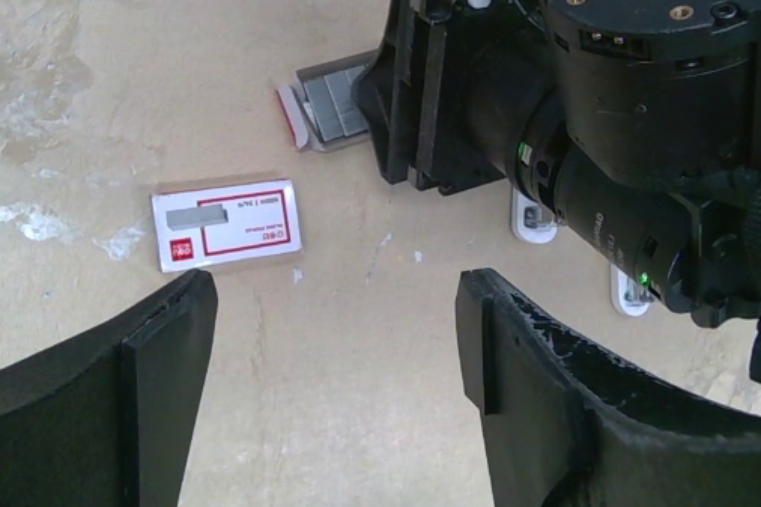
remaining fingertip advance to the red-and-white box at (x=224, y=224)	11.1 centimeters
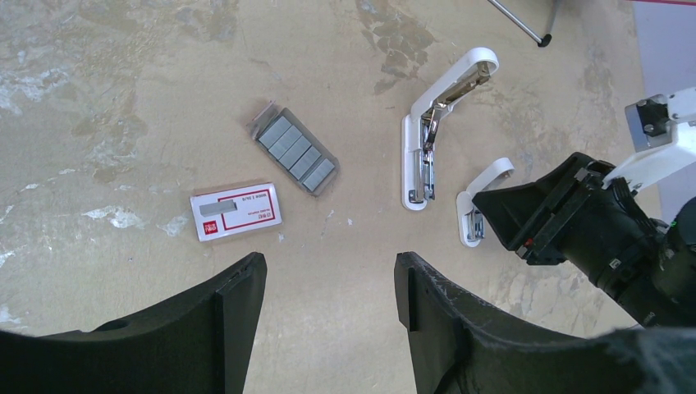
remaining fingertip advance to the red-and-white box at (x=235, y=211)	10.8 centimeters
